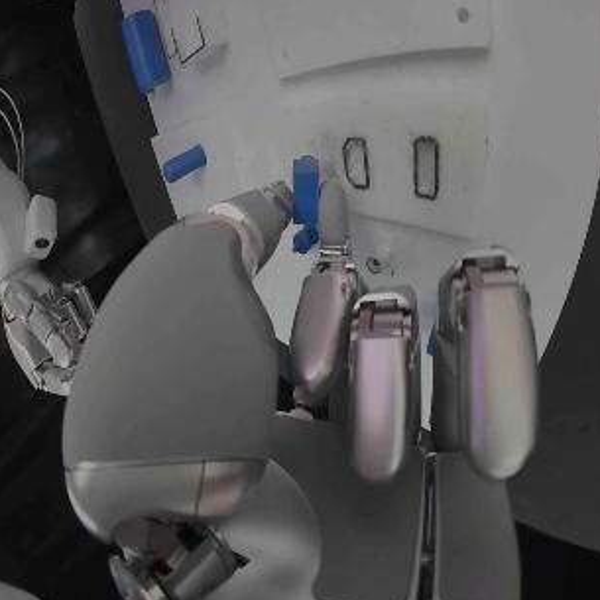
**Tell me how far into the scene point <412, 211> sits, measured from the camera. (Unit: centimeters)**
Around 12.6 cm

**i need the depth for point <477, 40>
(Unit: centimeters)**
Around 6.8 cm

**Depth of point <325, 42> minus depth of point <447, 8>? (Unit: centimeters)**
Around 3.8 cm

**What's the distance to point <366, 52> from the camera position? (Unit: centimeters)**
Around 9.8 cm

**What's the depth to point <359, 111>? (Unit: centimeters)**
Around 11.6 cm

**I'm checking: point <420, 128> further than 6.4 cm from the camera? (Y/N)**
Y

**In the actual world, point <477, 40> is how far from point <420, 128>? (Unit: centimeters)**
Around 4.0 cm

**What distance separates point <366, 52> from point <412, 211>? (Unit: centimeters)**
Around 6.5 cm

